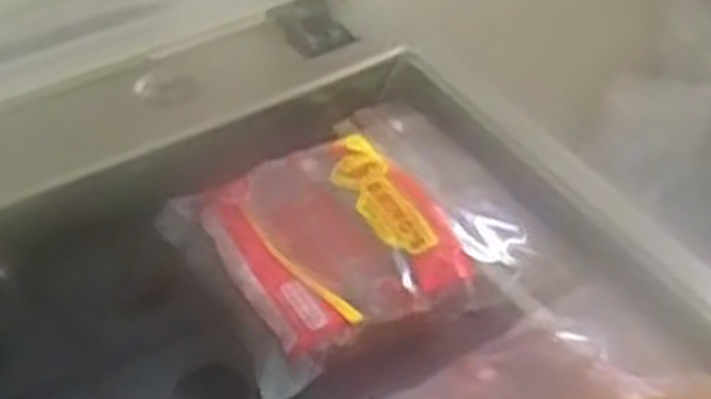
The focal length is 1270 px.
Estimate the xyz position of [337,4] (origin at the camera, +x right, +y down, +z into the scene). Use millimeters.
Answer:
(-10, -109, 717)

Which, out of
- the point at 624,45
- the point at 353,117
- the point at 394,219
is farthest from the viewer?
the point at 624,45

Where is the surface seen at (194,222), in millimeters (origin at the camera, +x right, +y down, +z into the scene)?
(-83, 12, 654)

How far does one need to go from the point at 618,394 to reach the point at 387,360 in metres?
0.111

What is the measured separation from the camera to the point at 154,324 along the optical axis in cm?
61.8

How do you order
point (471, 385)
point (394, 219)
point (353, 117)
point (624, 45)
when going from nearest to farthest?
point (471, 385), point (394, 219), point (353, 117), point (624, 45)

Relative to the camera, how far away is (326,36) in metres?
0.740

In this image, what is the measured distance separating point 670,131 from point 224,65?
3.199 feet

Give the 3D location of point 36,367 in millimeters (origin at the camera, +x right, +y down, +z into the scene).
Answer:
(-151, 80, 601)

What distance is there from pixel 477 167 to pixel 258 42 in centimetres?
14.3

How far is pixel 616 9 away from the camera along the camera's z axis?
4.780 feet

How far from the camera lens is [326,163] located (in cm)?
66.3

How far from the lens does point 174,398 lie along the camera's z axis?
23.20 inches

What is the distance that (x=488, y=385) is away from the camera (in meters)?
0.562

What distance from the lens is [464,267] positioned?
2.058ft

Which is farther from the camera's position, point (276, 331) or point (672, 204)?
point (672, 204)

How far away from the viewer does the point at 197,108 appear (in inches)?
27.63

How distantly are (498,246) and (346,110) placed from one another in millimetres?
142

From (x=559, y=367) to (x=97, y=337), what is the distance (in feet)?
0.730

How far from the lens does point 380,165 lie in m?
0.656

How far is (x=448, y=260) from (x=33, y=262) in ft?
0.685

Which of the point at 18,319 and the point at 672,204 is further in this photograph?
the point at 672,204

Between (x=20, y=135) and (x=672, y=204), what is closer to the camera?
(x=20, y=135)
